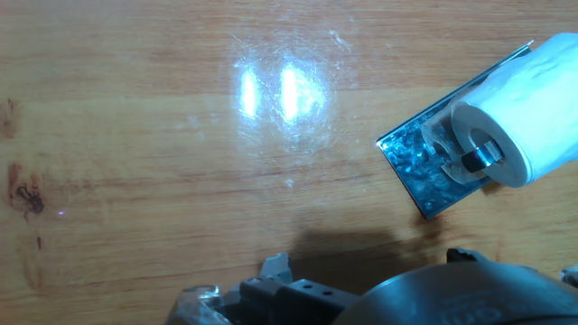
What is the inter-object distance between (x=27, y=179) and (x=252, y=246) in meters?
0.244

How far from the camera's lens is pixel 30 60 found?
0.425m

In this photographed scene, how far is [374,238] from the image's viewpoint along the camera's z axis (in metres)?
0.426

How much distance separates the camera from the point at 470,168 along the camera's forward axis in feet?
1.149

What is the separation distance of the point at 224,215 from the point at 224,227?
0.043ft

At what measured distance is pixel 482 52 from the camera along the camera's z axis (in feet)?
1.383

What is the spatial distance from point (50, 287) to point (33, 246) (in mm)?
47

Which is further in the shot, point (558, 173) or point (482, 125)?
point (558, 173)

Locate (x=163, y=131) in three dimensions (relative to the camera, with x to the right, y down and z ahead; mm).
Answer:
(-136, -35, 426)

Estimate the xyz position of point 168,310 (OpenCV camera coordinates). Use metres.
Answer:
(-0.132, 0.152, 0.430)

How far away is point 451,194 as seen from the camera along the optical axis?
418mm

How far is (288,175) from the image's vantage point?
0.425 metres

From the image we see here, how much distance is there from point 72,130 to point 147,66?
10.2cm

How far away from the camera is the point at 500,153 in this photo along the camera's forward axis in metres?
0.336

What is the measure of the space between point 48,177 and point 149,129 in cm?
11.7

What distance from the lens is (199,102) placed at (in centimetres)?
42.5

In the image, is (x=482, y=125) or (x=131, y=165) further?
(x=131, y=165)

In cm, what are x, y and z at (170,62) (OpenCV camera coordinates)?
(-12.9, -10.6, 42.4)

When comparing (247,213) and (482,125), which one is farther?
(247,213)

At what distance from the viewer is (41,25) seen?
424 mm

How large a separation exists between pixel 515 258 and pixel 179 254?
1.147 ft
